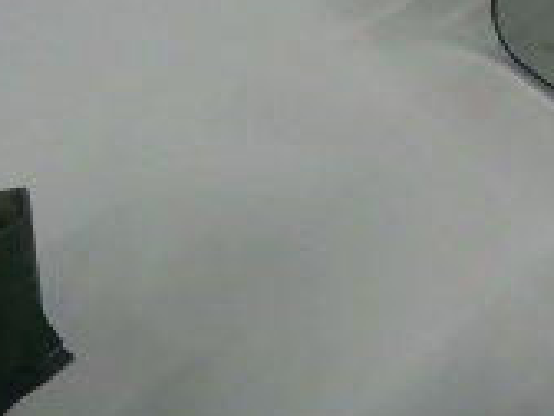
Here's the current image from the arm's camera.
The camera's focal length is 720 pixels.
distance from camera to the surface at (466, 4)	18.5 cm
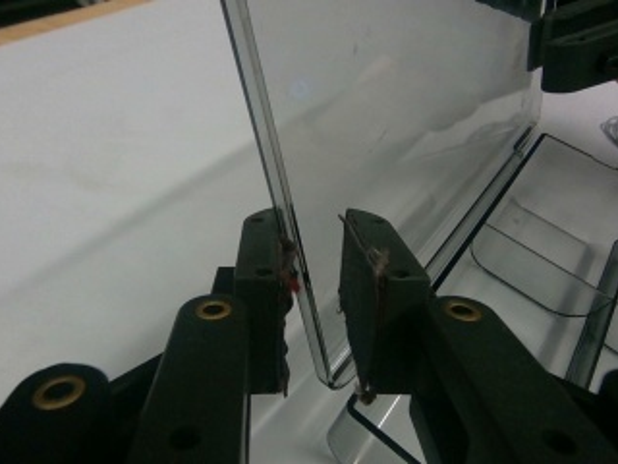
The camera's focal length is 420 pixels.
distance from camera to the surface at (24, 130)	22.6 cm
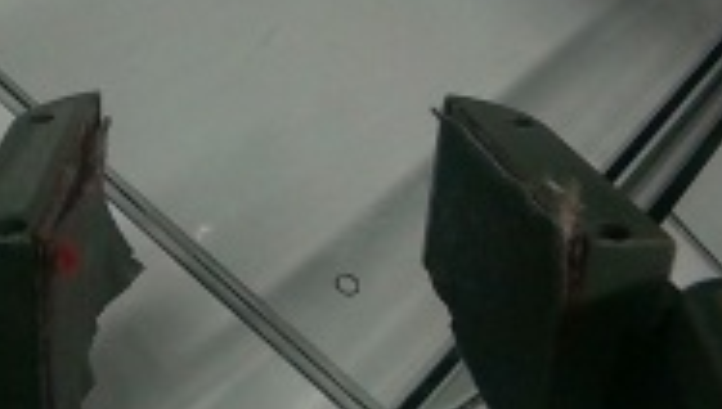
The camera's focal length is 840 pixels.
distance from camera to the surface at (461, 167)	9.5 cm
